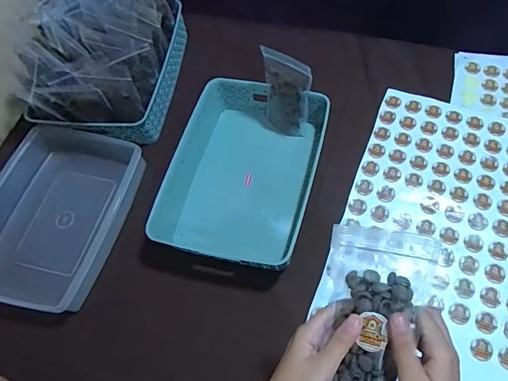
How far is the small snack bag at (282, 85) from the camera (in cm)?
69.0
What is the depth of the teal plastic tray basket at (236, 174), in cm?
67.7
